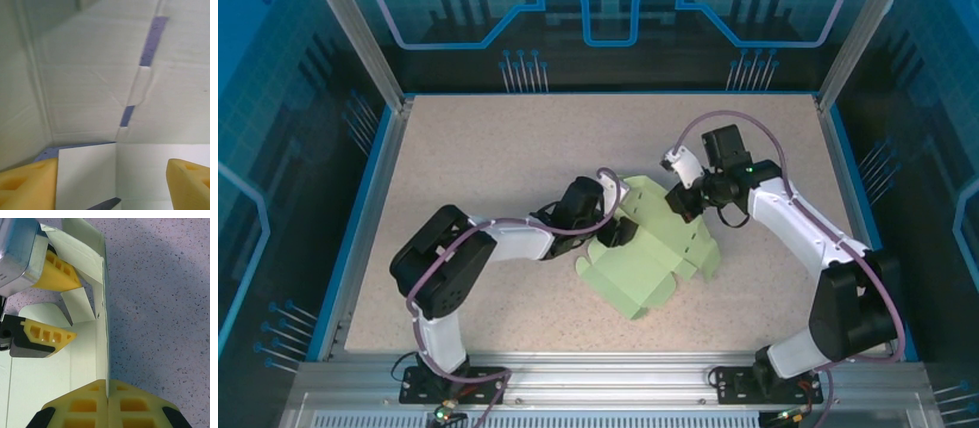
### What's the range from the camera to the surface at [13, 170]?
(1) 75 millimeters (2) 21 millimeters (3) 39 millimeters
1

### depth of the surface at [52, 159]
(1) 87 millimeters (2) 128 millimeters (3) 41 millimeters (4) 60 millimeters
1

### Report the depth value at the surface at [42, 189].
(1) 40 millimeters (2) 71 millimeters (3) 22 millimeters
2

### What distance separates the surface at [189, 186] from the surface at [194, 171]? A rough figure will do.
9 millimeters

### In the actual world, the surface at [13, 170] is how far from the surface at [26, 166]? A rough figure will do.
6 millimeters

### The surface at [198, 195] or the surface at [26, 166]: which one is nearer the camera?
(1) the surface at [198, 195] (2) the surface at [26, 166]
1

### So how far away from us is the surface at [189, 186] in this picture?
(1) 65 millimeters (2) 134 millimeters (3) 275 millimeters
1

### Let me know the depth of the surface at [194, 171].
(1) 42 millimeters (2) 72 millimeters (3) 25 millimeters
2

